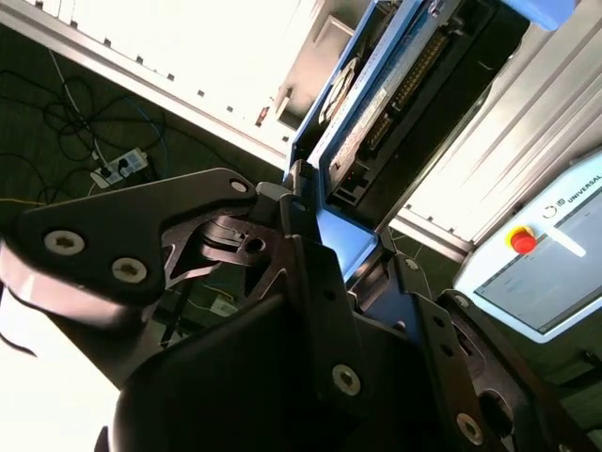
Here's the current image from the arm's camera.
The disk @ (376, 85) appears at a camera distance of 13.7 centimeters.
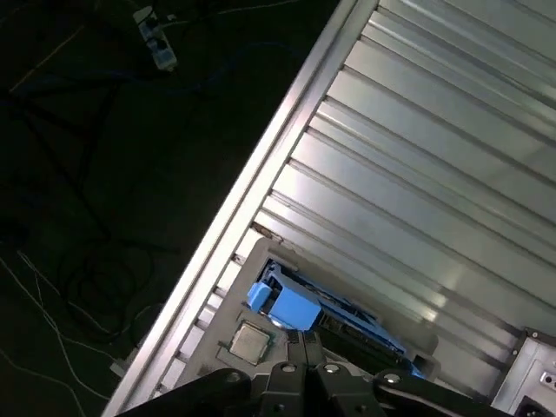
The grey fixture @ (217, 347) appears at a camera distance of 34.6 centimeters.
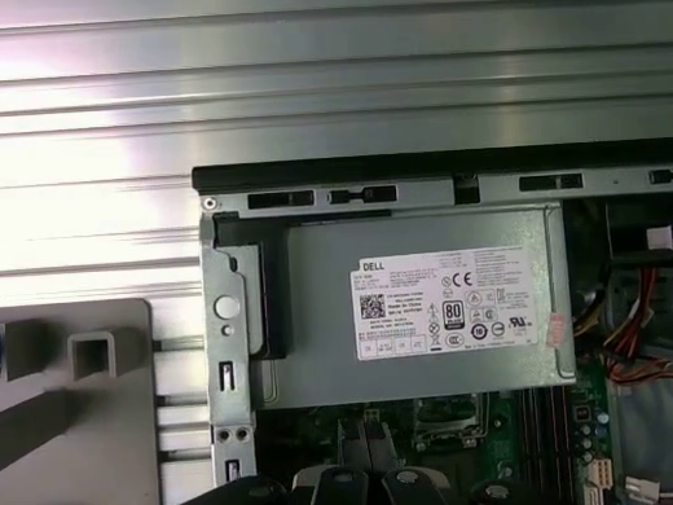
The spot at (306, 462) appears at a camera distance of 35.1 centimeters.
